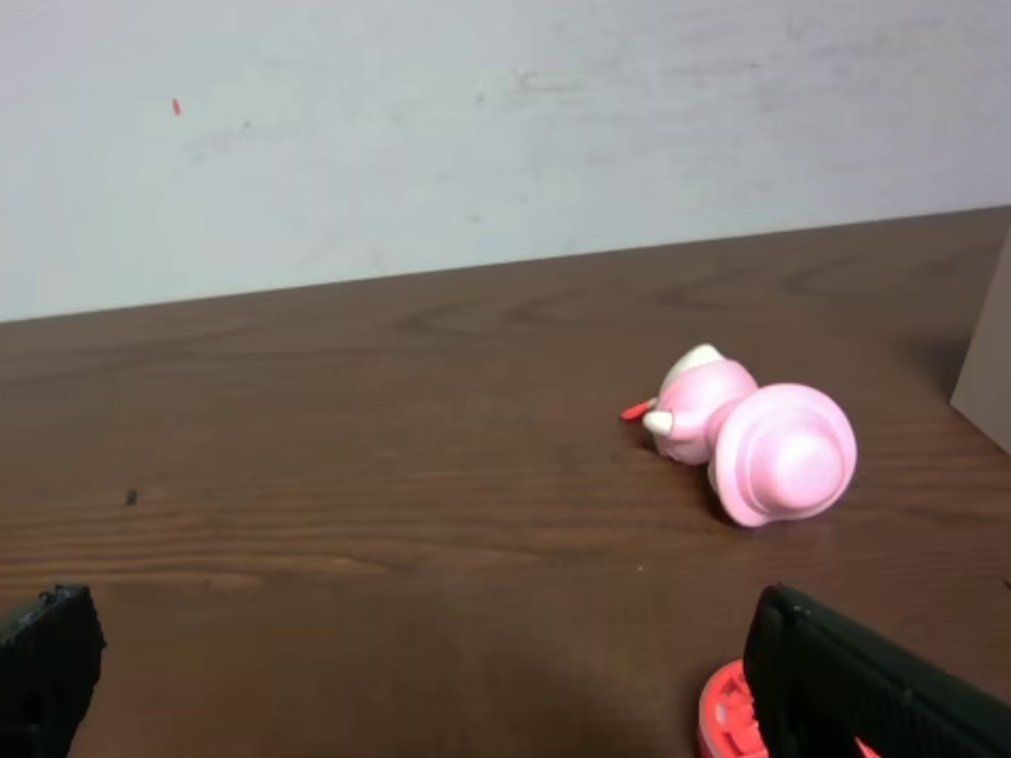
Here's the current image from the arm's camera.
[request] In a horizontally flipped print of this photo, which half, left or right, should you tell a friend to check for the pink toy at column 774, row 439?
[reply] Left
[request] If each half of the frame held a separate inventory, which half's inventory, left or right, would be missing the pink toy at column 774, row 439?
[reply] Left
